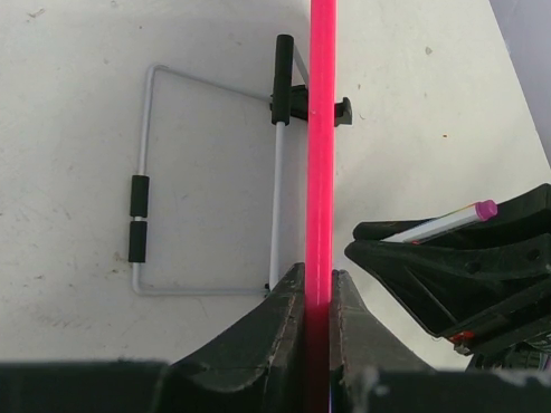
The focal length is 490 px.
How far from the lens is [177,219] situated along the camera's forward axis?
0.34 metres

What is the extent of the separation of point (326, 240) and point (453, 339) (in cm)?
21.6

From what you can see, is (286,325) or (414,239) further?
(414,239)

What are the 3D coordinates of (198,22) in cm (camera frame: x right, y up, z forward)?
(-5.4, 13.1, 35.9)

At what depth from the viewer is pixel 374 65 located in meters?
0.47

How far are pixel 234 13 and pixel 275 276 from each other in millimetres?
203

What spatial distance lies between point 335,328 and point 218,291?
262mm

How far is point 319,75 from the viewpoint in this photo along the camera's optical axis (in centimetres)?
11.5

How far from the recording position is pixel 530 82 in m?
0.69

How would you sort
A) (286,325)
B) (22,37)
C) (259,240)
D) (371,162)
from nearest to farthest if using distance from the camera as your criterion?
(286,325), (22,37), (259,240), (371,162)

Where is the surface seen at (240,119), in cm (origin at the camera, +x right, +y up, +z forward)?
(-2.5, 6.5, 37.4)

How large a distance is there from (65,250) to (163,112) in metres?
0.11

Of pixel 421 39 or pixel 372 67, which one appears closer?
pixel 372 67

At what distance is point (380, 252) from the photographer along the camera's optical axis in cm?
28.2

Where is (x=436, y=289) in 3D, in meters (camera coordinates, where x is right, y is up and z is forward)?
(0.095, -0.049, 0.275)

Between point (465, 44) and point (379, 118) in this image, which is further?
point (465, 44)

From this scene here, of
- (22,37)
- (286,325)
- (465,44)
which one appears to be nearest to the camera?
(286,325)

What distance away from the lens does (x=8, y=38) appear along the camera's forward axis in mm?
287

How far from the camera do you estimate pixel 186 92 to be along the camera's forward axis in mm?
349

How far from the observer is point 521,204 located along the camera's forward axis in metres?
0.26

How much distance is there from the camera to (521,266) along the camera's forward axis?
8.97 inches

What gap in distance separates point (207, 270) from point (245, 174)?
78 millimetres

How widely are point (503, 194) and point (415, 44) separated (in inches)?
9.63
